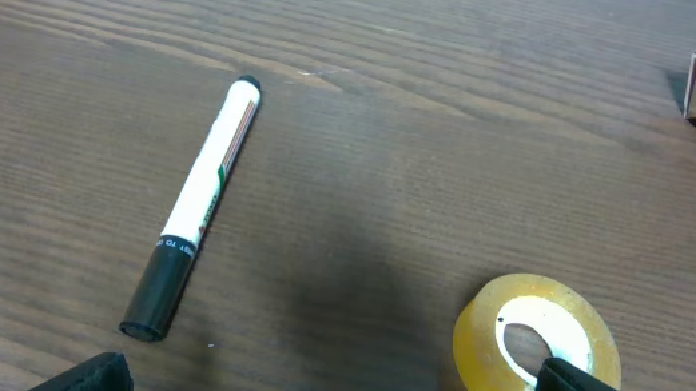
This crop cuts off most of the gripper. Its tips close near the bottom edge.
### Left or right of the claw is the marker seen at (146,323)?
Left

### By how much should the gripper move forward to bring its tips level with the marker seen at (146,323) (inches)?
Around 2.1 inches

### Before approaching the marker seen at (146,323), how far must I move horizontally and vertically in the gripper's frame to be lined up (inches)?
2.5 inches left, then 1.1 inches down

